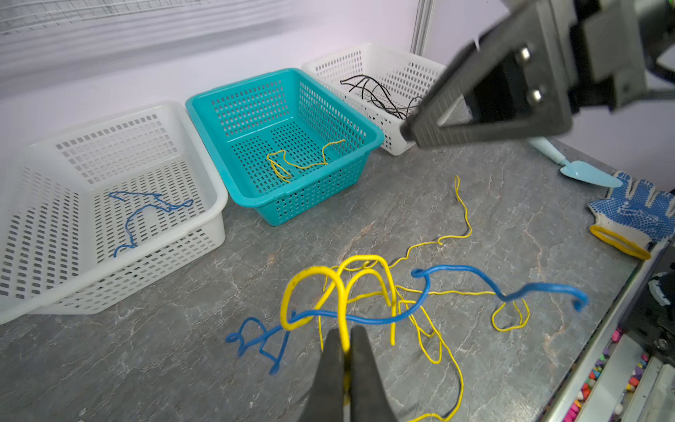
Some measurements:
quick one: x, y, z of the pale blue trowel from the camera in centimetres? axes x right, y down, z forward.
Answer: (48.4, -7.0, 48.2)
